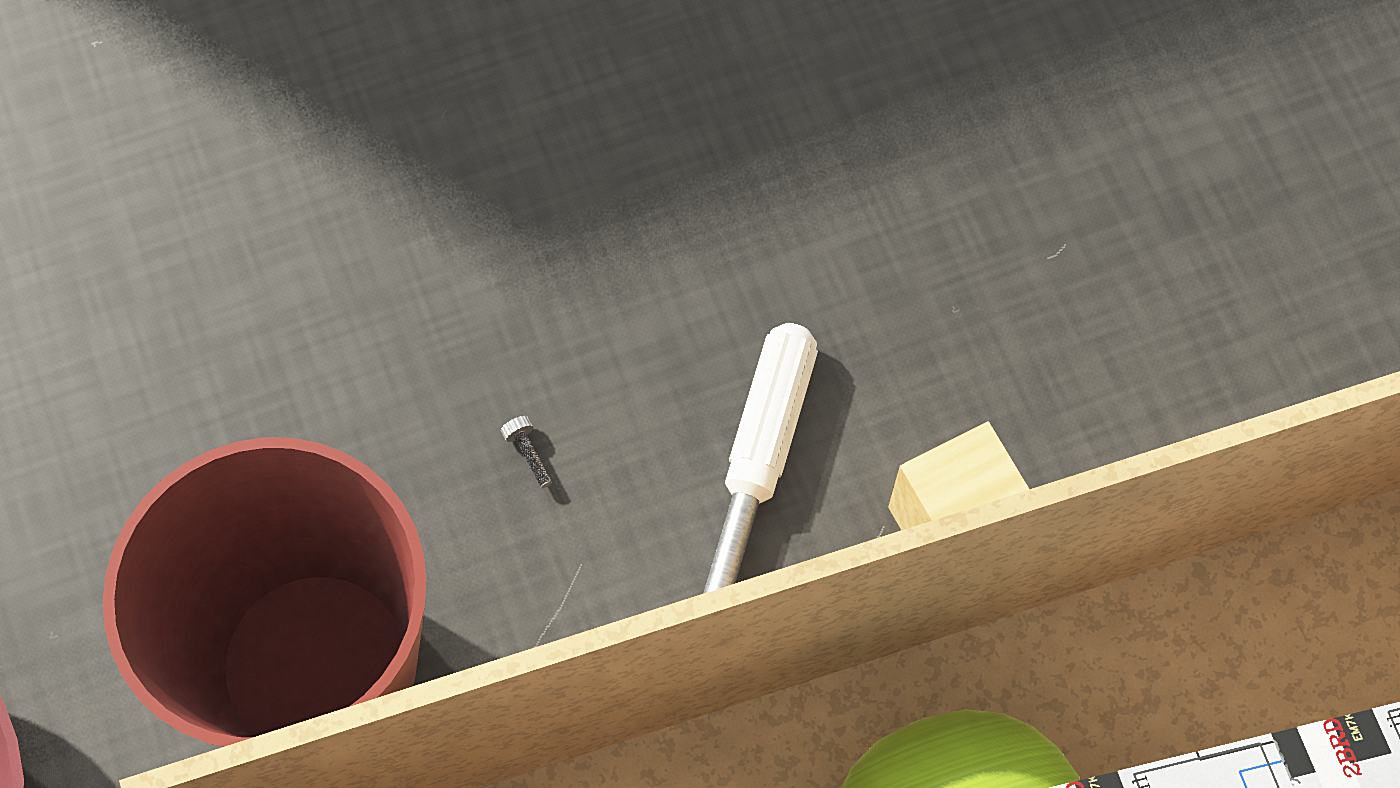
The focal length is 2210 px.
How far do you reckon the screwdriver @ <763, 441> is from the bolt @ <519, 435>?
approximately 0.076 m
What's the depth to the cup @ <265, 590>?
approximately 0.666 m
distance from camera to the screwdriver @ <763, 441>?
approximately 0.673 m
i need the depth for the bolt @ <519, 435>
approximately 0.683 m
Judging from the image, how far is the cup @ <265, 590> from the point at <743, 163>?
approximately 0.206 m
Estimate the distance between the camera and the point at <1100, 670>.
approximately 0.662 m
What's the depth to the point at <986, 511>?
approximately 0.556 m
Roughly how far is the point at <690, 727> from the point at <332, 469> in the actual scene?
approximately 0.136 m
